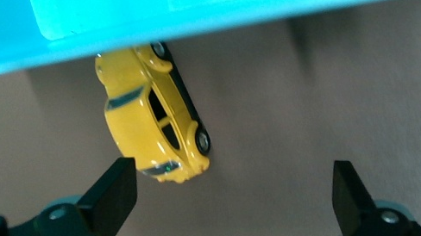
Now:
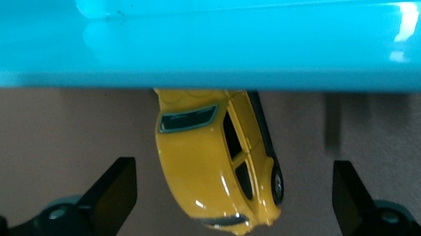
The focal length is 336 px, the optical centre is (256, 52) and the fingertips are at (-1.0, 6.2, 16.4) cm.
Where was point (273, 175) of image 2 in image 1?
[198, 133]
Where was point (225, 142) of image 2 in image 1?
[151, 109]
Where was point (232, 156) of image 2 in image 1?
[158, 119]
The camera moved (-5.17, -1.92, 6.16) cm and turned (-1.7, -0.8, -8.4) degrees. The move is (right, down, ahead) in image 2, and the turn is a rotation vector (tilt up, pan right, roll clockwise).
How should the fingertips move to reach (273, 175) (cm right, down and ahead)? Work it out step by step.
Match in image 1: (198, 133)
Lens distortion: small
With the camera's turn undone = (198, 133) rotated by (1.7, 0.8, 8.4) degrees = (193, 113)
Parallax in x = 193 - 273 = -80 px
Pixels from centre = 193 - 256 = -63 px
Depth = (focal length · move right - pixels from centre · move ahead) / parallax = (336 · (-5.17) - (-63) · 6.16) / (-80) = (-1737.12 - (-388.08)) / (-80) = -1349.04 / (-80) = 16.9 cm
Right of the camera = (x - centre x) · depth / focal length = (273 - 256) · 16.9 / 336 = 0.9 cm
Down from the camera = (y - centre y) · depth / focal length = (175 - 52) · 16.9 / 336 = 6.2 cm
From the fingertips = (right, down, depth) - fingertips = (0.9, 6.2, 16.9) - (-1.0, 6.2, 16.4) = (1.9, 0.0, 0.5) cm
Between the fingers? yes
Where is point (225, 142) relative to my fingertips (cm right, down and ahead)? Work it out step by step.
Match in image 1: (151, 109)
Lens distortion: small
With the camera's turn undone = (151, 109) rotated by (1.7, 0.8, 8.4) degrees = (150, 83)
Parallax in x = 150 - 225 = -75 px
Pixels from centre = 150 - 256 = -106 px
Depth = (focal length · move right - pixels from centre · move ahead) / parallax = (336 · (-5.17) - (-106) · 6.16) / (-75) = (-1737.12 - (-652.96)) / (-75) = -1084.16 / (-75) = 14.5 cm
Right of the camera = (x - centre x) · depth / focal length = (225 - 256) · 14.5 / 336 = -1.3 cm
Down from the camera = (y - centre y) · depth / focal length = (142 - 52) · 14.5 / 336 = 3.9 cm
From the fingertips = (right, down, depth) - fingertips = (-1.3, 3.9, 14.5) - (-1.0, 6.2, 16.4) = (-0.3, -2.3, -1.9) cm
Between the fingers? no
